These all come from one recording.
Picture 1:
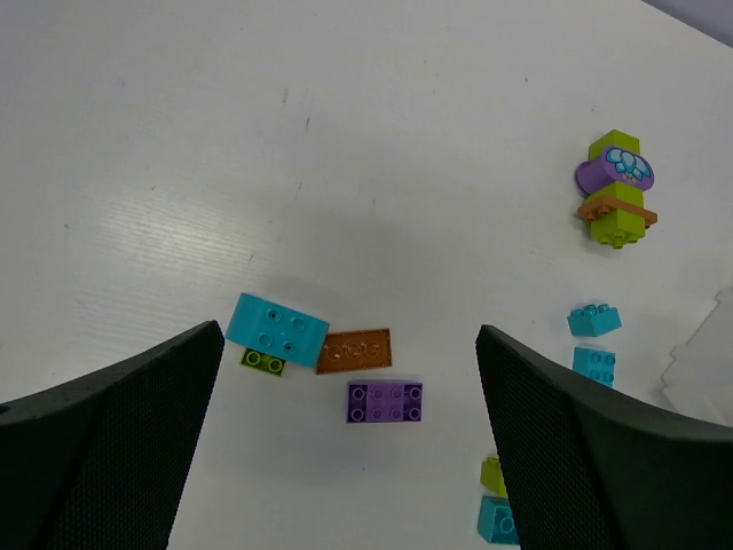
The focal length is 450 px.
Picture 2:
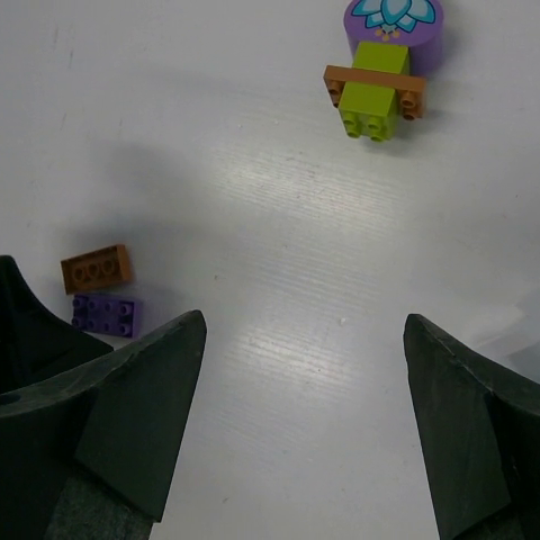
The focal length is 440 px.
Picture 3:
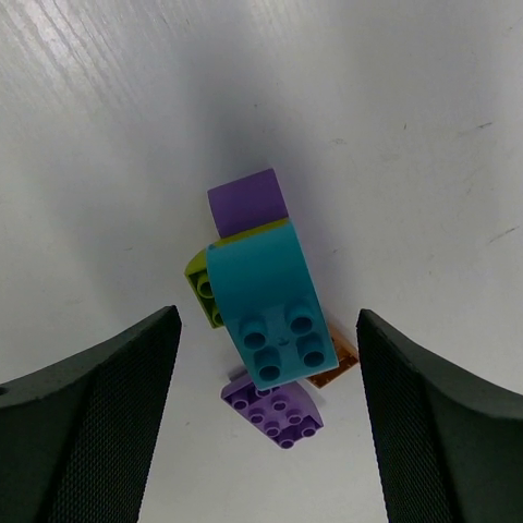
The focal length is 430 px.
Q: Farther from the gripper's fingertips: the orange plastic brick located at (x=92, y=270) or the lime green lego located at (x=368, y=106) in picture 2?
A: The orange plastic brick
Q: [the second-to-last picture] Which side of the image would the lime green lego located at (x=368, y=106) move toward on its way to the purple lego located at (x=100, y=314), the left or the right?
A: Left
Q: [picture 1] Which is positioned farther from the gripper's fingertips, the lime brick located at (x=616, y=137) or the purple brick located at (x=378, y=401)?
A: The lime brick
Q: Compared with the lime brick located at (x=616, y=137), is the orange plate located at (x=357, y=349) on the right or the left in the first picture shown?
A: Left
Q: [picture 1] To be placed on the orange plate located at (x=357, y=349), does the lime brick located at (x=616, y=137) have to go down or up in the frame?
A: Down
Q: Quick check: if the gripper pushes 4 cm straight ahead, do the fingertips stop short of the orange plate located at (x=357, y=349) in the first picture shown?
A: Yes
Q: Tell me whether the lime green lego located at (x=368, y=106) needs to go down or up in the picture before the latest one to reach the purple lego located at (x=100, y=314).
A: Down
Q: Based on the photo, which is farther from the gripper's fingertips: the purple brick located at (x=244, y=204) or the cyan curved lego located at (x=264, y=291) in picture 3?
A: The purple brick
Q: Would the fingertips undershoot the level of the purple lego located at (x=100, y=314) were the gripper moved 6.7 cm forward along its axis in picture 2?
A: Yes
